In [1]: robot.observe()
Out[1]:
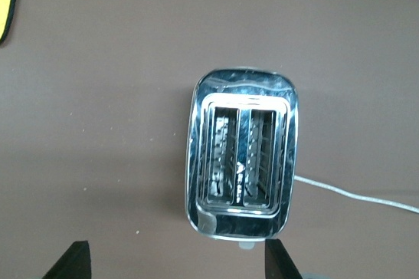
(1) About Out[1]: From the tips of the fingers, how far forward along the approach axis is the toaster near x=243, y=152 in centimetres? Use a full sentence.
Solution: The toaster near x=243, y=152 lies ahead of the gripper tips, along the gripper axis, by 25.6 cm.
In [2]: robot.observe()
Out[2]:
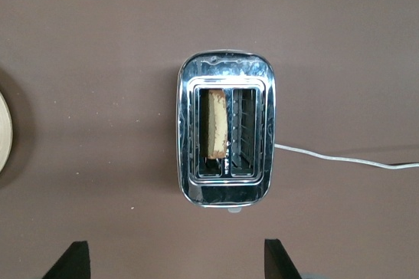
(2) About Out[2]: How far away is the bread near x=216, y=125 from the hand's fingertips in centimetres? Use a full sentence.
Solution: The distance separating the bread near x=216, y=125 from the fingertips is 26.8 cm.
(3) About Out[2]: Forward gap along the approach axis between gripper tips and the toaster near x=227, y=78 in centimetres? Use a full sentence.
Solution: Along the tool axis, the toaster near x=227, y=78 sits beyond the tool tip by 29.6 cm.
